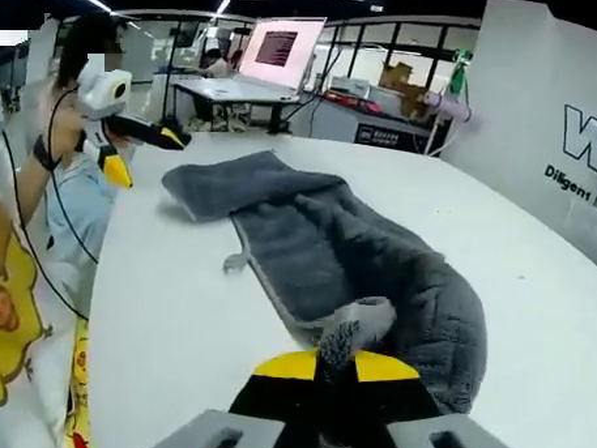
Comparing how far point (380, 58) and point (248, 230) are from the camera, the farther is point (380, 58).
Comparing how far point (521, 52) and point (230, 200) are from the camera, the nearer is point (230, 200).
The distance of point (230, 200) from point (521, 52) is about 114 inches.
